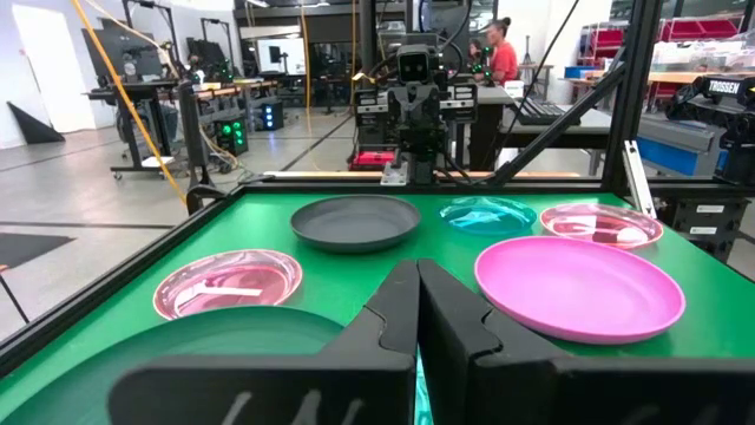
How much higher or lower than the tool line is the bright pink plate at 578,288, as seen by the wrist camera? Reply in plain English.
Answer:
In the wrist view, the vertical jog that puts the tool tip in line with the bright pink plate at 578,288 is 15.9 centimetres down.
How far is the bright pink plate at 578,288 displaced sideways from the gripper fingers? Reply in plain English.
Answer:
The left/right gap between the gripper fingers and the bright pink plate at 578,288 measures 20.4 centimetres to the right.
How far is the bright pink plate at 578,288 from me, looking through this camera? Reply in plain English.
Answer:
The bright pink plate at 578,288 is at a depth of 41.3 centimetres.
